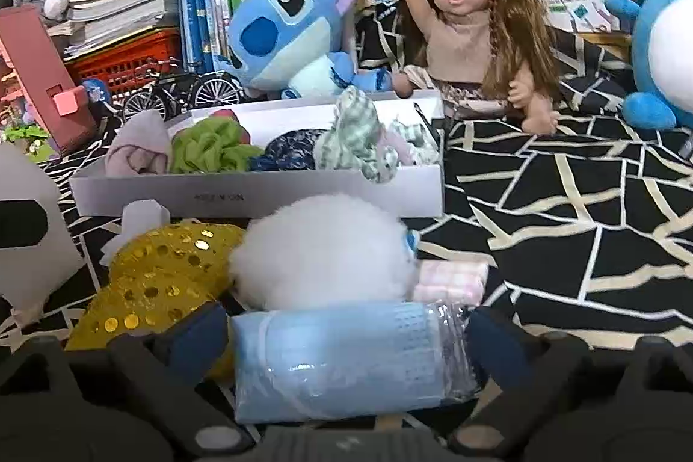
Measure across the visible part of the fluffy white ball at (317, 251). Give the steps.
True size: about 8.1 cm
Opposite edges: (229, 260), (406, 243)
Apparent size = sqrt((406 - 229)^2 + (260 - 243)^2) = 178 px
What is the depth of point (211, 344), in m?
0.113
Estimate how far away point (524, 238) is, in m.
0.241
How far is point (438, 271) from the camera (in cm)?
21.1
